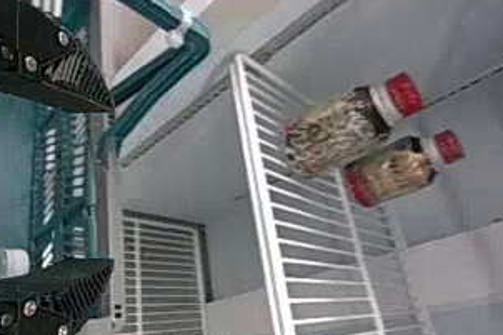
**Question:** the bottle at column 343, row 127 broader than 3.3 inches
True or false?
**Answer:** False

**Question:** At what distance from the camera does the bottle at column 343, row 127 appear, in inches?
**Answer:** 13.0 inches

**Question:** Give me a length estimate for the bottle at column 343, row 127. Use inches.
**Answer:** 5.1 inches

